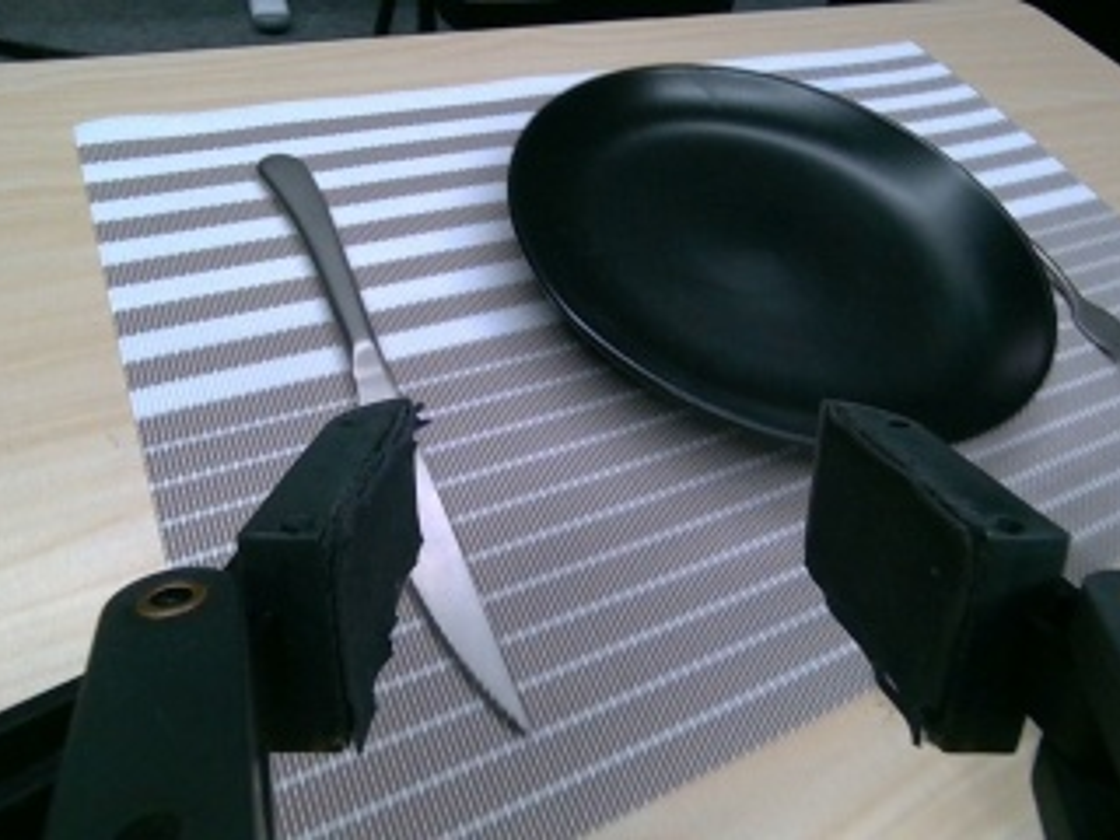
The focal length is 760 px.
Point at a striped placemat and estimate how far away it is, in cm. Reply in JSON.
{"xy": [628, 509], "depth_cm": 23.2}
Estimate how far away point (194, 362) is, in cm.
23.9
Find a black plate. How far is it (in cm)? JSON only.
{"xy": [778, 253], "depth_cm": 30.4}
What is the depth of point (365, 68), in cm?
34.7
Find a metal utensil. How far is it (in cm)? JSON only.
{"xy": [442, 572], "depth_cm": 21.1}
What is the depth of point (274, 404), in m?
0.23
